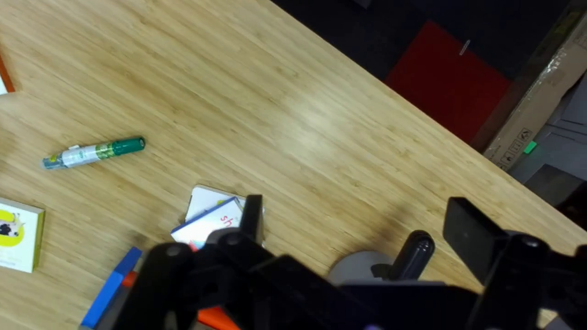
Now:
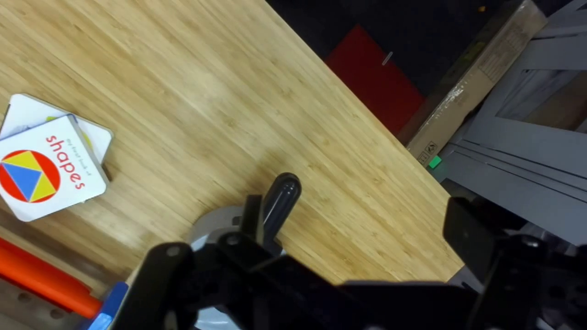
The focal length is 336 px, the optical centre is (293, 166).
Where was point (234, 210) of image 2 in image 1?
[369, 257]
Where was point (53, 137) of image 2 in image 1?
[225, 217]
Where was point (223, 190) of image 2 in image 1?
[352, 238]
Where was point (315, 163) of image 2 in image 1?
[433, 208]
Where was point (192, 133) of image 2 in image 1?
[325, 196]
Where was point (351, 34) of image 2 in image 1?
[423, 30]
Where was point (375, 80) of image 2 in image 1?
[453, 72]
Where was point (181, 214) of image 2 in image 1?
[320, 261]
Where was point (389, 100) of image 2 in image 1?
[470, 90]
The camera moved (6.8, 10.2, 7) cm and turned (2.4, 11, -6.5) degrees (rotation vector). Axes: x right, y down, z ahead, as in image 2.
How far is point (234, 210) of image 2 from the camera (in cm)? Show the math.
In image 1: (369, 257)
Lens distortion: small
Corrected for the turn = (369, 257) rotated by (-2.4, -11, 6.5) degrees = (293, 275)
Disparity in y = 275 − 210 = 65 px
Pixels from centre = 275 − 166 = 109 px
Depth = (focal length × move down − pixels from centre × move ahead) / disparity = (336 × 10.2 − 109 × 7) / 65 = (3427.2 − 763) / 65 = 2664.2 / 65 = 41.0 cm
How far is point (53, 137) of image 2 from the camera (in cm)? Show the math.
In image 1: (225, 217)
Lens distortion: small
Corrected for the turn = (225, 217) rotated by (-2.4, -11, 6.5) degrees = (147, 223)
Disparity in x = 147 − 53 = 94 px
Pixels from centre = 147 − 293 = -146 px
Depth = (focal length × move right − pixels from centre × move ahead) / disparity = (336 × 6.8 − (-146) × 7) / 94 = (2284.8 − (-1022)) / 94 = 3306.8 / 94 = 35.2 cm
